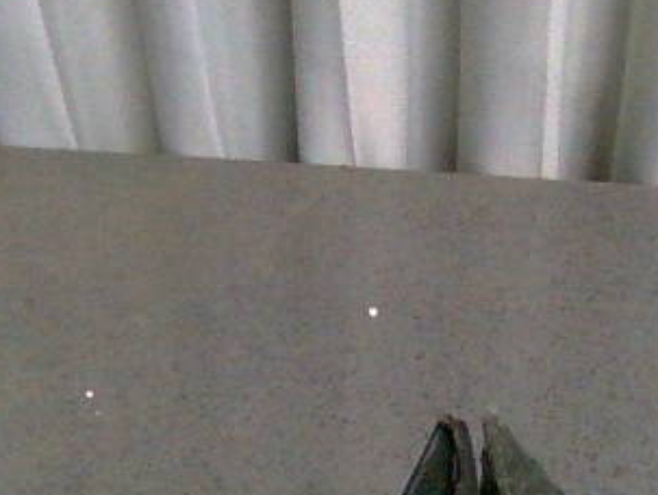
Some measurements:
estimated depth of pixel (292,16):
69.7 cm.
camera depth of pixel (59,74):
76.2 cm.
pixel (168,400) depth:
48.7 cm.
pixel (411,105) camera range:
72.5 cm.
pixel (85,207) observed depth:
70.2 cm.
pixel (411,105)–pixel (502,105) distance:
7.9 cm.
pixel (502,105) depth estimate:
68.7 cm.
